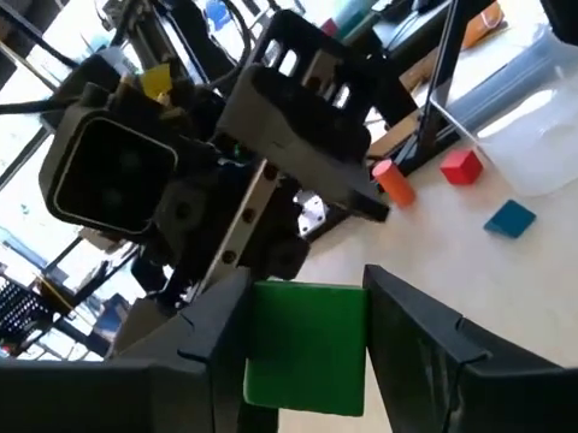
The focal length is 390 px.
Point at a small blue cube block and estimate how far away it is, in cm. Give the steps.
Location: (512, 218)
Endpoints: (499, 234), (523, 207)
Span in pixels = sqrt((523 - 499)^2 + (234 - 207)^2) = 36 px
Physical span ≈ 3.3 cm
Distance from the camera = focal length * physical span / span in pixels = 390 * 3.3 / 36 = 35.8 cm
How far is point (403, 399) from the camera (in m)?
0.076
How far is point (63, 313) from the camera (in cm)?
216.7
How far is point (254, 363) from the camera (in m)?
0.096
